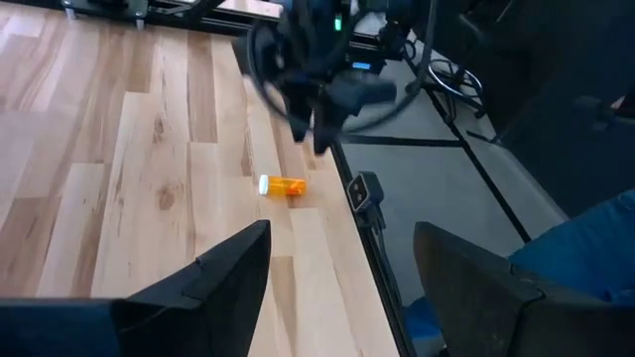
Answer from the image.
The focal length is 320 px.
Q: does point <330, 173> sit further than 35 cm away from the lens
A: Yes.
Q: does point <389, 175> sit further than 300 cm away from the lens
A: No.
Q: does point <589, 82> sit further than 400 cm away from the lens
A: No.
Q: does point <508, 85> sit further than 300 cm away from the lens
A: No.
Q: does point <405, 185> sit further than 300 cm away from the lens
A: No.
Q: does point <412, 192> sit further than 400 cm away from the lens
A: No.
